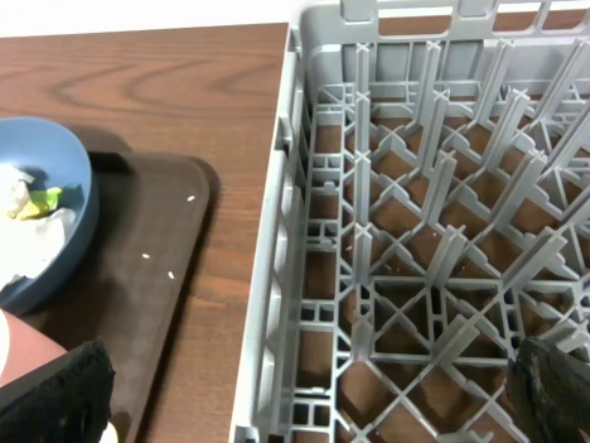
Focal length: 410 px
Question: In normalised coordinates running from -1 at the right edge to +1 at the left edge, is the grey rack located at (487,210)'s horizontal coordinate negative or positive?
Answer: negative

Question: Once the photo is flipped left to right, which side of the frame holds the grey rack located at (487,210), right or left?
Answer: left

